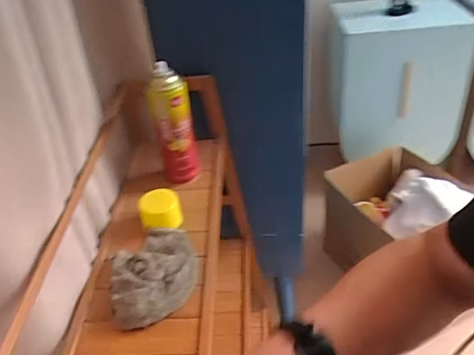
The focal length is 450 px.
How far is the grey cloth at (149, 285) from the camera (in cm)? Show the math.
Opposite edges: (152, 229), (152, 324)
True span: about 15.3 cm
Span in pixels = 324 - 229 = 95 px
Distance = focal length * true span / span in pixels = 450 * 15.3 / 95 = 72.5 cm
